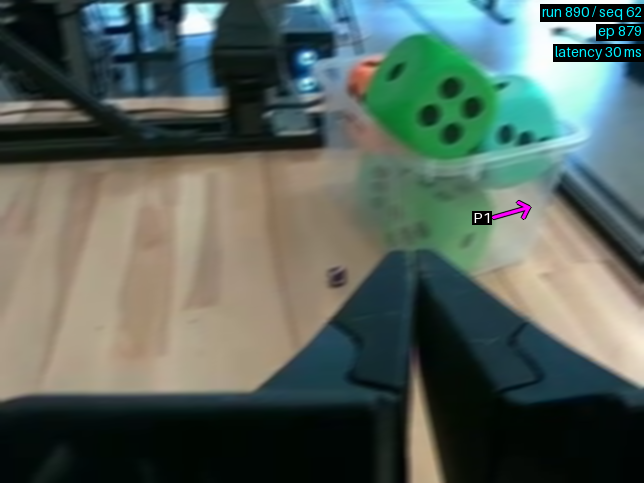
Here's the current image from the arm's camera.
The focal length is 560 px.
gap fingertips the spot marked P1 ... 17 inches
